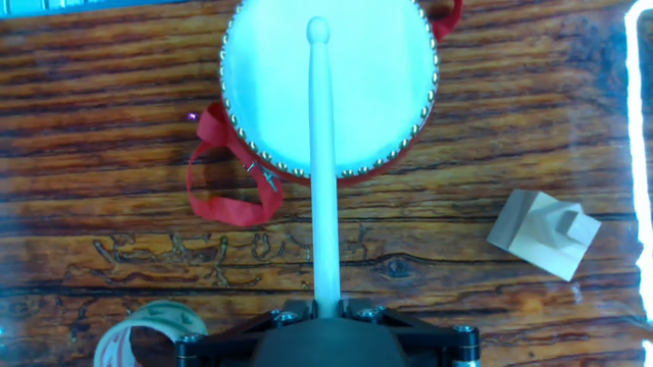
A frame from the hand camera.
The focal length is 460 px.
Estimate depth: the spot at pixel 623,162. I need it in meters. Close to 0.445 meters.
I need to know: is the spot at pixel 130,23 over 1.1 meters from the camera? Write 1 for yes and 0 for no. 0
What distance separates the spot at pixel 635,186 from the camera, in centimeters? The spot at pixel 635,186 sits about 44.6 centimeters away.
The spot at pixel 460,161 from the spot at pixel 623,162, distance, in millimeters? Around 156 millimeters, point to point.
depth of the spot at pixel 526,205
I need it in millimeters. It's 401 millimeters away.
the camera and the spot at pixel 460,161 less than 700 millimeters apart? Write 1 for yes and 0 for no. 1
